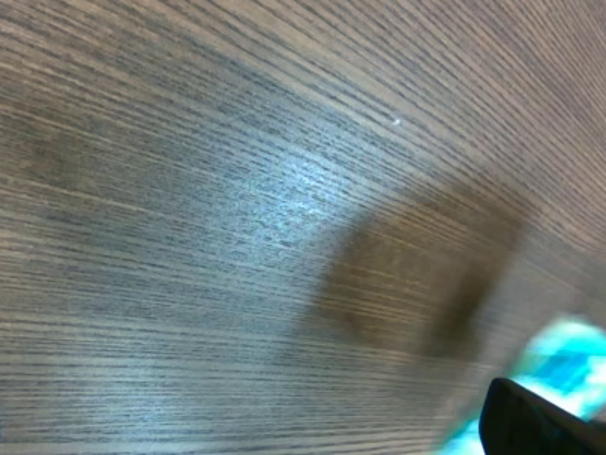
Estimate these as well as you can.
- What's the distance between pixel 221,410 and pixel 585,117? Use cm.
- Roughly 22.2 cm
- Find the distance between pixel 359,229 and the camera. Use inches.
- Roughly 7.2 in
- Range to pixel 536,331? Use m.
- Roughly 0.324 m
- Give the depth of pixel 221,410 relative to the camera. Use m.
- Roughly 0.175 m
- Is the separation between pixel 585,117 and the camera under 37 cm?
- Yes
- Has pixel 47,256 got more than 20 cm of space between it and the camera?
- No
